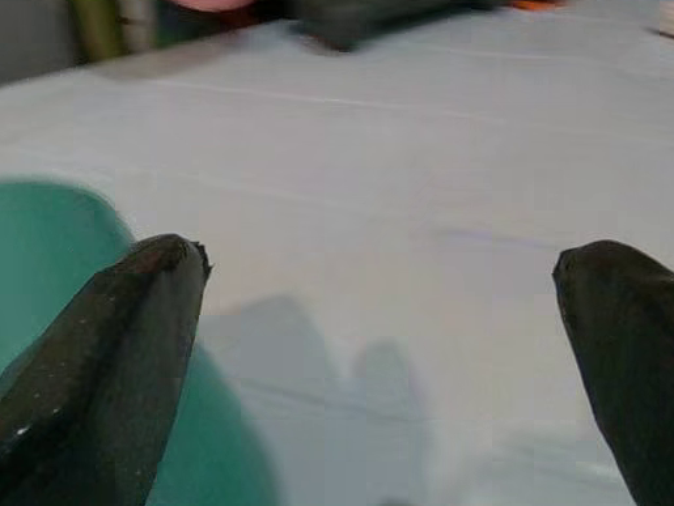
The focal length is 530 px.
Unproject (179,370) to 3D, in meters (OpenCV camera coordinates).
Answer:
(-0.026, 0.020, 0.089)

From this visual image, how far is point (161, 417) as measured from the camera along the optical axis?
3.14 inches

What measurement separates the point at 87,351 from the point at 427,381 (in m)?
0.140

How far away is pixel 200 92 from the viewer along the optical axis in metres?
0.357

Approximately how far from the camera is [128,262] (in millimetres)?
80

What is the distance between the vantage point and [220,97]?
0.350 m

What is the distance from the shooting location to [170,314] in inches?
3.27

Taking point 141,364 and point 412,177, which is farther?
point 412,177

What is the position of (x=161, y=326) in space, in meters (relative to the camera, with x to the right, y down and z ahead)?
(-0.026, 0.011, 0.079)

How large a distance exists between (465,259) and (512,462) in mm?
90

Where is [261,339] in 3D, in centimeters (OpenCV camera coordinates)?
(-2.8, 3.1, 19.6)

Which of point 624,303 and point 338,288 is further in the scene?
point 338,288

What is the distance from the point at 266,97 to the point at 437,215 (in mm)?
161

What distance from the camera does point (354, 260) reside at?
22.9 centimetres

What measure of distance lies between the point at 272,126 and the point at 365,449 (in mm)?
213

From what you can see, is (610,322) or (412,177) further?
(412,177)

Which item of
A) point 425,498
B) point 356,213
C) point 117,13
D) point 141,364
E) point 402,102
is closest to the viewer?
point 141,364

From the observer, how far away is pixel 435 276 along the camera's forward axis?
222 millimetres

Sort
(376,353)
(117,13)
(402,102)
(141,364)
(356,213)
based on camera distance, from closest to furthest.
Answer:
(141,364) < (376,353) < (356,213) < (402,102) < (117,13)

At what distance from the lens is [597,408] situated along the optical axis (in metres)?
0.089

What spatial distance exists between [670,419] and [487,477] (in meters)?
0.102

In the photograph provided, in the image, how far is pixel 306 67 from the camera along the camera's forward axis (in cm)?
38.7
